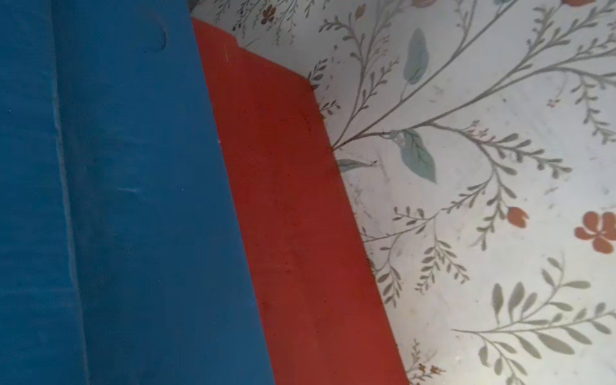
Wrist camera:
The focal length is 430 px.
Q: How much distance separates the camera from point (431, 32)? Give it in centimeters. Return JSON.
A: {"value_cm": 28}
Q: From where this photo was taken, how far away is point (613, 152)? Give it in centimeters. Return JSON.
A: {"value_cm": 22}
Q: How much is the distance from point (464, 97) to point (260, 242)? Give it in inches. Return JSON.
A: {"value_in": 5}
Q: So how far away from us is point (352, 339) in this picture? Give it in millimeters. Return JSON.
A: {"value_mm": 233}
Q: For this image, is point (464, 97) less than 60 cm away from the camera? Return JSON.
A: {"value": true}
